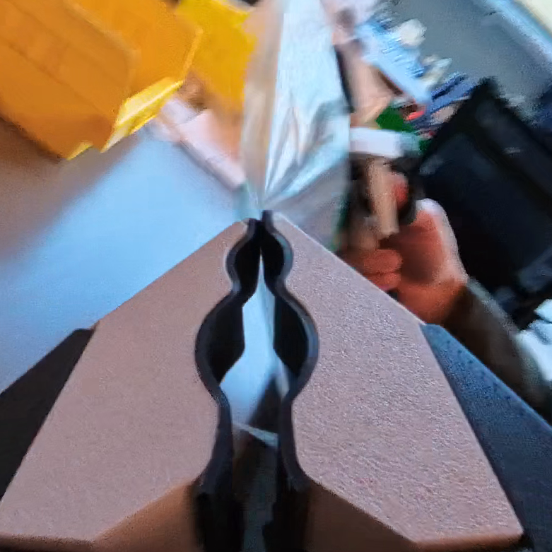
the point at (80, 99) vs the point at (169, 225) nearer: The point at (80, 99).
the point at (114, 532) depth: 0.065 m.
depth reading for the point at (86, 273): 0.350 m.
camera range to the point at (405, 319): 0.098 m.
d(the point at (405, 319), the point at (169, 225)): 0.384 m.
